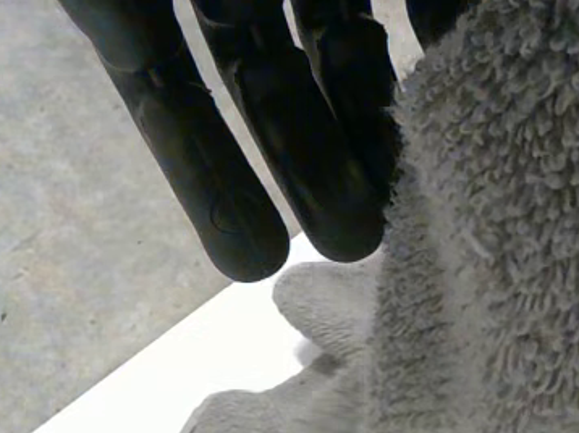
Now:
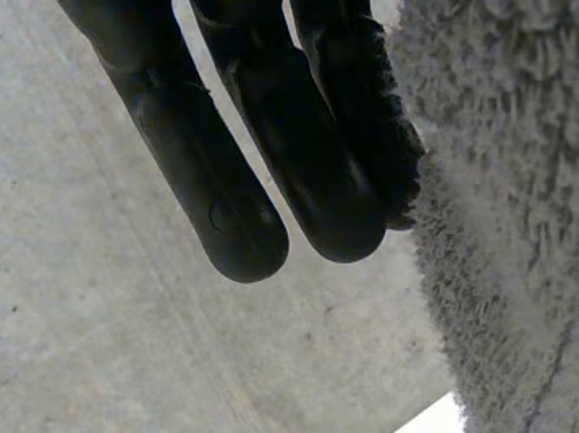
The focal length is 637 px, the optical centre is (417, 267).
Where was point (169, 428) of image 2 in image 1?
[105, 190]
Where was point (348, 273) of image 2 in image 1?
hidden
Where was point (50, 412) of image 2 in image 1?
out of view
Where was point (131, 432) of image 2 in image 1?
[63, 193]
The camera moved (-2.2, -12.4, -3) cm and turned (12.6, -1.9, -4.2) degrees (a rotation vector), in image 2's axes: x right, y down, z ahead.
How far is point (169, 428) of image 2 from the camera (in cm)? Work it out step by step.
Same point in image 1: (105, 190)
Lens distortion: small
With the camera's turn undone = (105, 190) rotated by (-12.6, 1.9, 4.2) degrees = (134, 309)
Shift in y = 309 - 428 = -119 px
Pixels from centre = 309 - 267 = 42 px
Depth = (focal length × move down - pixels from centre × move ahead) / shift = (637 × (-12.4) - 42 × (-3)) / (-119) = (-7898.8 - (-126)) / (-119) = -7772.8 / (-119) = 65.3 cm
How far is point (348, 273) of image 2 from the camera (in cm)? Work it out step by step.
Same point in image 1: hidden, so can't triangulate
Depth by eye ≈ 74.8 cm
